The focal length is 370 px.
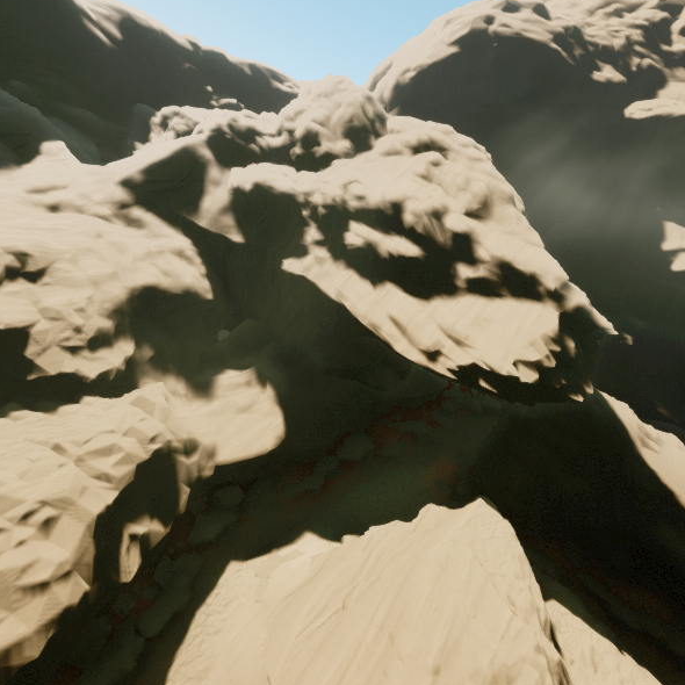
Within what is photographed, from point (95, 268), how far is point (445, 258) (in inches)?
855

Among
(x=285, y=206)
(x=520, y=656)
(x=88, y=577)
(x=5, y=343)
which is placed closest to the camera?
(x=520, y=656)

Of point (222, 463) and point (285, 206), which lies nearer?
point (222, 463)

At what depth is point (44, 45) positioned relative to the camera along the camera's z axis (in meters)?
37.1

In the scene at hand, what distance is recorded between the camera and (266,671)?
52.6ft

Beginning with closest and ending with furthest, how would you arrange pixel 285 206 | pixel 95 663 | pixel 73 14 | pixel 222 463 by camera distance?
1. pixel 95 663
2. pixel 222 463
3. pixel 285 206
4. pixel 73 14

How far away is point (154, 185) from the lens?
29422 mm

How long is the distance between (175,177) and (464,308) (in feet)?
83.1

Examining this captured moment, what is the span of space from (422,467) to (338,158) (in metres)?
28.4

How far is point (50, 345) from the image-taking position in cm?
1872

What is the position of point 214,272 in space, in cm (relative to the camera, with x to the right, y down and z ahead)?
(-1002, -555, 2928)

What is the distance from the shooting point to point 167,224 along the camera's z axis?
93.0 feet

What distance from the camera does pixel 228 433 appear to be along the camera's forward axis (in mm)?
23113

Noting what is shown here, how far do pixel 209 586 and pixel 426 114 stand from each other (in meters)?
74.1

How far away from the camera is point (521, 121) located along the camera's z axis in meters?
59.7

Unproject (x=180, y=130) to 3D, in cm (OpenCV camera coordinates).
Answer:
(-1718, -2259, 3950)

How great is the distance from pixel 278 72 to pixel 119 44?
28262 mm

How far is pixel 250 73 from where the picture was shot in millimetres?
58081

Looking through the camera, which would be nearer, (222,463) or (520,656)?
(520,656)

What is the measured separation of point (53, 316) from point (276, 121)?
26.5 metres

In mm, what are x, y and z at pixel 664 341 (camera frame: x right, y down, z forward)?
(41466, -122, 46803)

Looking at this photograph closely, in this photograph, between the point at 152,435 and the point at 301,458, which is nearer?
the point at 152,435

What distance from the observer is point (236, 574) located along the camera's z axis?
2002 centimetres
